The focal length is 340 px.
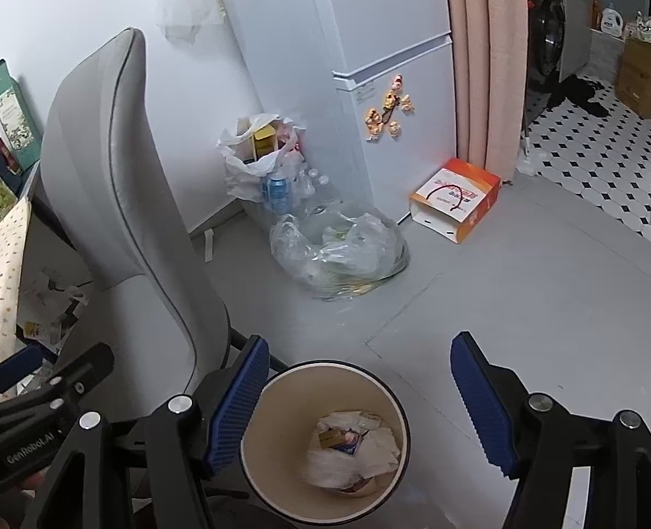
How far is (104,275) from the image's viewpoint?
0.653 meters

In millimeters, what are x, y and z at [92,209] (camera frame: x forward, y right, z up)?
(561, -484, 105)

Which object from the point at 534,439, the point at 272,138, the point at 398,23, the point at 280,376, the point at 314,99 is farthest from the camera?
the point at 272,138

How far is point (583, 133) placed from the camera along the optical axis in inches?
46.99

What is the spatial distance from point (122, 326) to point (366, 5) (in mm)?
861

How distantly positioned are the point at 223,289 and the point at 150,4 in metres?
1.008

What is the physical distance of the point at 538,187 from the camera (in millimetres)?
1070

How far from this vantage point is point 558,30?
101.2 centimetres

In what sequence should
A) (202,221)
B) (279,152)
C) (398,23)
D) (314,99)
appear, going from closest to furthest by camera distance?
(398,23), (314,99), (279,152), (202,221)

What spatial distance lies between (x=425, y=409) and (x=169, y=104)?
1.201 metres

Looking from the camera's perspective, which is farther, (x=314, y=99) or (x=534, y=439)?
(x=314, y=99)

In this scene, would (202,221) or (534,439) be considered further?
(202,221)

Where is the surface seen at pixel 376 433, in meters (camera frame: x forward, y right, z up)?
(0.587, 0.092, -0.328)

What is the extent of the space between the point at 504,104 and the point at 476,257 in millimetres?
494

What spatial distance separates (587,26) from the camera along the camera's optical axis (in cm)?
123.1

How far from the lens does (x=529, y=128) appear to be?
1.298 metres

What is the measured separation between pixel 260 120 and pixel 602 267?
1246 mm

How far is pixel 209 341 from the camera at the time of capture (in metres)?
0.511

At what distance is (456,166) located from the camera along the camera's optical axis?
1088 mm

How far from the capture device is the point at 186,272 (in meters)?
0.442

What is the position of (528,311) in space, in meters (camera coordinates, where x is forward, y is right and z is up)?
(0.821, 0.570, -0.141)

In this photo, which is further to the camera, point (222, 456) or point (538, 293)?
point (538, 293)

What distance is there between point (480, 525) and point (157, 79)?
60.57 inches
